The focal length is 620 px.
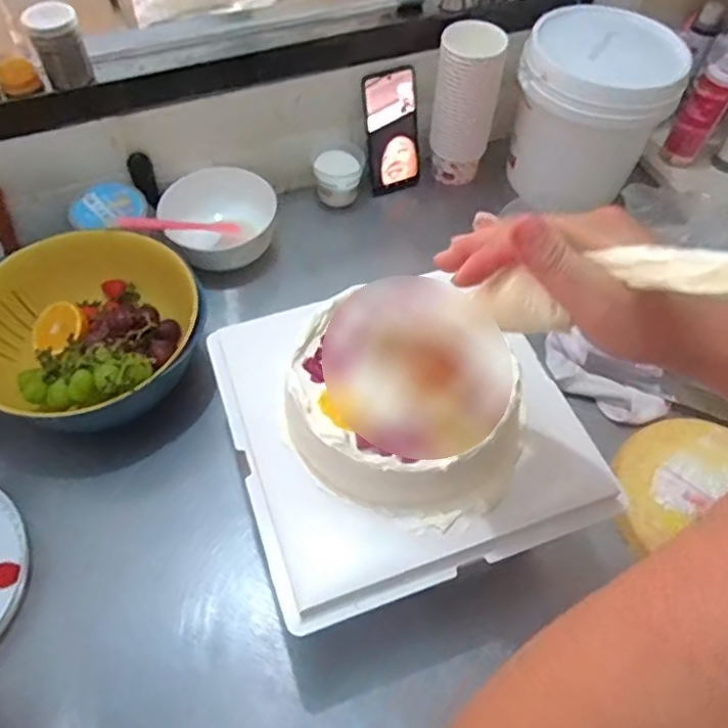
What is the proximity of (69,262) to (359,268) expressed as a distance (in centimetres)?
38.7

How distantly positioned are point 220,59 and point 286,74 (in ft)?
0.300

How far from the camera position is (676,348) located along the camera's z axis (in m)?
0.301

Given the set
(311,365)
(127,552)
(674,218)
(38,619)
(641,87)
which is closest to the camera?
(311,365)

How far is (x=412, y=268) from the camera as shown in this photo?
930mm

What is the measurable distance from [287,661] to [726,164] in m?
0.923

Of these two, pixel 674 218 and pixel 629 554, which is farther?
pixel 674 218

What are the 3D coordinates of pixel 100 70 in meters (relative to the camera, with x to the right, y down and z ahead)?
(-0.298, -0.333, 0.696)

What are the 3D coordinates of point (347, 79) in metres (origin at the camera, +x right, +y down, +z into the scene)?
(-0.022, -0.375, 0.809)

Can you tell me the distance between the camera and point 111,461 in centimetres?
68.8

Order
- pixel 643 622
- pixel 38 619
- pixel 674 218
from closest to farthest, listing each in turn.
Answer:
pixel 643 622 → pixel 38 619 → pixel 674 218

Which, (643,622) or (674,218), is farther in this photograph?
(674,218)

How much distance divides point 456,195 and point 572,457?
0.539m

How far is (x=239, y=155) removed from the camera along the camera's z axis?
2.777ft

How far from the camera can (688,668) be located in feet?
0.579

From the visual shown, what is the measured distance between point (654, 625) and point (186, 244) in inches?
27.18

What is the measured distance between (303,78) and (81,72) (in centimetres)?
26.6

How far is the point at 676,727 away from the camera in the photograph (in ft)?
0.570

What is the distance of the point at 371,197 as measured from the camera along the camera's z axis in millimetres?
919

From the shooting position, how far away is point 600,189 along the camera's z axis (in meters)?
0.970

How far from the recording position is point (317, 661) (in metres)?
0.548

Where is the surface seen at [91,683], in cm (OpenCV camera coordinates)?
(-24.4, 28.6, 55.1)

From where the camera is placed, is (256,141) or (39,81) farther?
(256,141)
